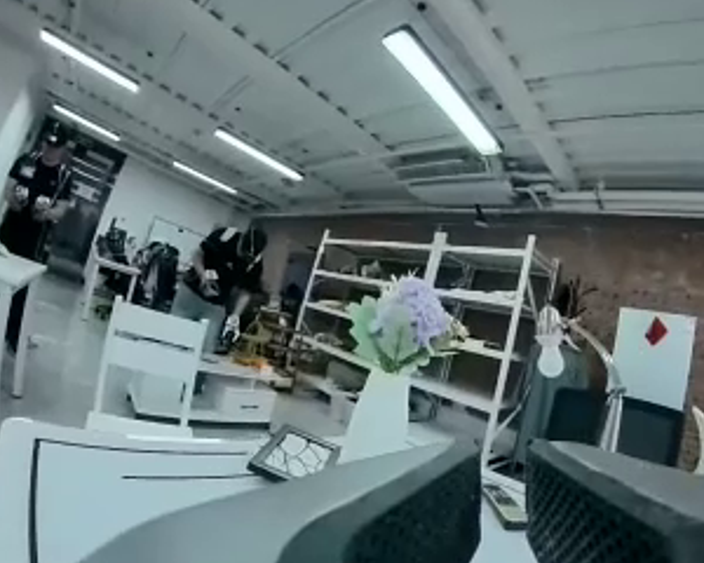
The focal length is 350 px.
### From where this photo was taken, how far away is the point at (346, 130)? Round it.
~3.8 m

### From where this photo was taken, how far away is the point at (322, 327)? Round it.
~4.9 m

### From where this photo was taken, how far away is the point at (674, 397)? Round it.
~1.5 m

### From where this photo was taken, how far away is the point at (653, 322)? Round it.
~1.7 m

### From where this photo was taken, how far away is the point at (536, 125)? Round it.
~2.3 m

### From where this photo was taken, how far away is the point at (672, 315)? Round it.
~1.6 m

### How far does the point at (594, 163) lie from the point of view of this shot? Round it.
~2.6 m

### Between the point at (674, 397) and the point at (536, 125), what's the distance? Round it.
~2.2 m

